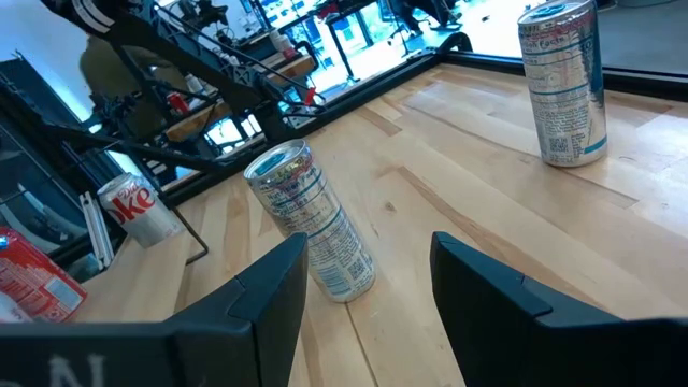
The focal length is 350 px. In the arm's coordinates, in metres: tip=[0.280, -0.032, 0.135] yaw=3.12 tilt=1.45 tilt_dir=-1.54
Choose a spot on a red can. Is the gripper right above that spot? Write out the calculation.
Red can: at (37, 284)
Where the gripper would land: below the picture
Offset right in the picture ≈ -0.379 m
Offset up in the picture ≈ 0.185 m
Picture right, in the arm's axes = (cos(yaw), sin(yaw)) = (cos(3.12), sin(3.12)) = (-1.000, 0.022)
Picture up, in the arm's axes = (-sin(yaw), cos(yaw)) = (-0.022, -1.000)
Move = offset right × picture right + offset up × picture up = -0.379 × (-1.000, 0.022) + 0.185 × (-0.022, -1.000) = (0.375, -0.193) m
Goal = tip + move = (0.280, -0.032) + (0.375, -0.193) = (0.655, -0.225) m
Distance to move = √(0.375² + (-0.193)²) = 0.422 m
Lined up (within 0.02 m)? 0.422 ≥ 0.02, so no
